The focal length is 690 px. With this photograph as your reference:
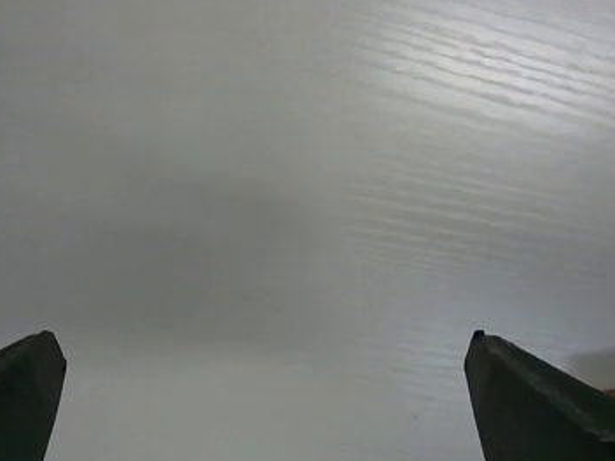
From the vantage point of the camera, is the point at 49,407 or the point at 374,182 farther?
the point at 374,182

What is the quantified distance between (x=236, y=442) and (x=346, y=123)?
0.432ft

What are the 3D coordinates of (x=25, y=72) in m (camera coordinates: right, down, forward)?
(-0.092, -0.052, 0.223)

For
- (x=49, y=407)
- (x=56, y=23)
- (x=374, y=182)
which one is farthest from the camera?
(x=374, y=182)

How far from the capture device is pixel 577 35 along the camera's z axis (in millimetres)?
233

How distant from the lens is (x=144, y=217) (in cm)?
23.9

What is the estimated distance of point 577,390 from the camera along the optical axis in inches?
4.11

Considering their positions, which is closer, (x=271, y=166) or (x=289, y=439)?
(x=271, y=166)

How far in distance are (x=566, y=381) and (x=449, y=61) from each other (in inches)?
5.77

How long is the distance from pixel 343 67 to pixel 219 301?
0.094 m

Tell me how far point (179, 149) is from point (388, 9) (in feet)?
0.273

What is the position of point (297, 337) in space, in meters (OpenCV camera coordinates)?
(-0.004, 0.041, 0.257)

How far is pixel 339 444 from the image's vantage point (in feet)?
0.890

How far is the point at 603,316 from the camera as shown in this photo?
26.3cm

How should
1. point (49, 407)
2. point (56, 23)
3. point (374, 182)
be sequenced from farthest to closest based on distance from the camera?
point (374, 182) → point (56, 23) → point (49, 407)

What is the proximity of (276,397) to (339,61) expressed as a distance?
0.417ft

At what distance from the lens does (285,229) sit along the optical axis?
24.4cm

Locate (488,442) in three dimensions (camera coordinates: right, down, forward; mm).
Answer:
(35, 42, 133)

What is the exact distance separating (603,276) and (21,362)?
212 millimetres

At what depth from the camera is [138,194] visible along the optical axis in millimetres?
237

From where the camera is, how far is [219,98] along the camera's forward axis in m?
0.230

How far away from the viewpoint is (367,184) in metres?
0.242

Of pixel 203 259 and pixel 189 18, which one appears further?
pixel 203 259
